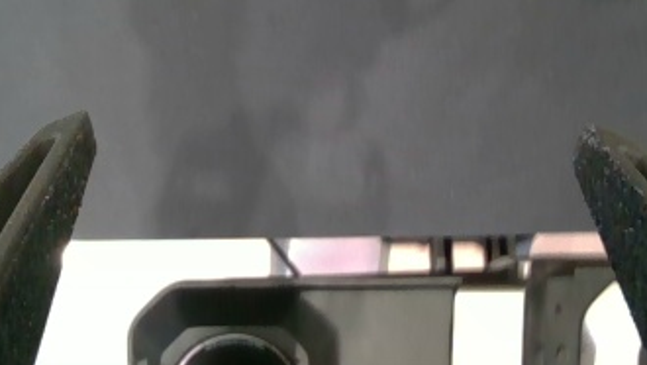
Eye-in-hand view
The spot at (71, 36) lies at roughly 11.9 inches from the camera.
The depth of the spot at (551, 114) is 13.8 inches.
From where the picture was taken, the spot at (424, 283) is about 18.5 inches away.
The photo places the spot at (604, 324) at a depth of 19.7 inches.
